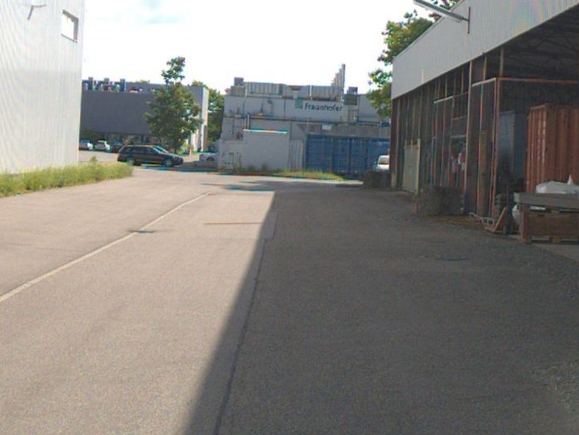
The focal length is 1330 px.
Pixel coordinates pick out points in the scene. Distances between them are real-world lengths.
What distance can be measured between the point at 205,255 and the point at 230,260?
91cm

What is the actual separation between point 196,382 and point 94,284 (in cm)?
643

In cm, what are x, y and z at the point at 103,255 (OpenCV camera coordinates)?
(-276, 53, 1983)

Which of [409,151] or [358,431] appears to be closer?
[358,431]

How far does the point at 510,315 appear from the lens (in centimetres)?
1317

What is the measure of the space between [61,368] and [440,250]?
12.8 m

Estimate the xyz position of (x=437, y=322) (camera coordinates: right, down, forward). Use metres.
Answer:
(1.36, 0.92, 12.35)

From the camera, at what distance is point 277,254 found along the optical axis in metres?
19.9

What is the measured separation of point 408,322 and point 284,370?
305 centimetres

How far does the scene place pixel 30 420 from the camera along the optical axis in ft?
25.2

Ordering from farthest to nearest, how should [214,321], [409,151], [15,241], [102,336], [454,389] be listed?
[409,151] > [15,241] > [214,321] > [102,336] > [454,389]

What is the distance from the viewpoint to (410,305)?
13746 mm

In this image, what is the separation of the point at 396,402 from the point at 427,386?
737 mm

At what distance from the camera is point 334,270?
57.1ft

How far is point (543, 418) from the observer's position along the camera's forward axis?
26.2 ft

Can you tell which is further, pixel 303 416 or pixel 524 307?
pixel 524 307

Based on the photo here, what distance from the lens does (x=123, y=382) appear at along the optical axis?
29.5 feet

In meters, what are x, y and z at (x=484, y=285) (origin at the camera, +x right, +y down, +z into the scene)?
(2.35, 0.77, 16.11)

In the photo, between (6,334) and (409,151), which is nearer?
(6,334)

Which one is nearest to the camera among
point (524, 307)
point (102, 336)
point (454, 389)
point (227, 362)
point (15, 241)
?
point (454, 389)

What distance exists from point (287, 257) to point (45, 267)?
3659mm

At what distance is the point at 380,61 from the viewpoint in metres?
71.9

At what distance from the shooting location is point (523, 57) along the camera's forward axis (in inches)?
1808
